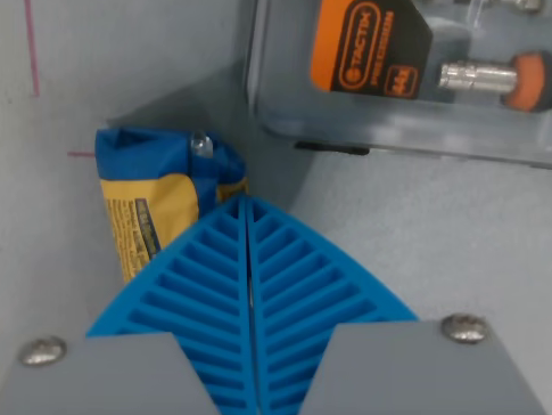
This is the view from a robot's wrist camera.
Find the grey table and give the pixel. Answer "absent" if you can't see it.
(477,229)
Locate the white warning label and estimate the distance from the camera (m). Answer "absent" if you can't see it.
absent
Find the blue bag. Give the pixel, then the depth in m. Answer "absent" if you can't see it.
(158,195), 0.150 metres
